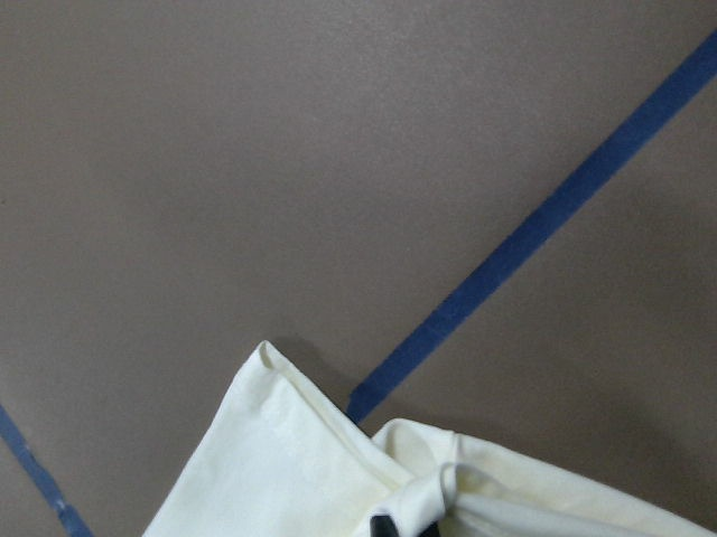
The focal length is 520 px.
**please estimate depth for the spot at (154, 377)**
approx. 8.7 inches

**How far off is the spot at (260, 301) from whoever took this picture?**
approx. 8.2 inches

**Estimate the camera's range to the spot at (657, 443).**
approx. 6.4 inches

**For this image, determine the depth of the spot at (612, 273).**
approx. 6.6 inches

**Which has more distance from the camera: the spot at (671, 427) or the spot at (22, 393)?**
the spot at (22, 393)

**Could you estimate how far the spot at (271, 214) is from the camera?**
approx. 8.1 inches

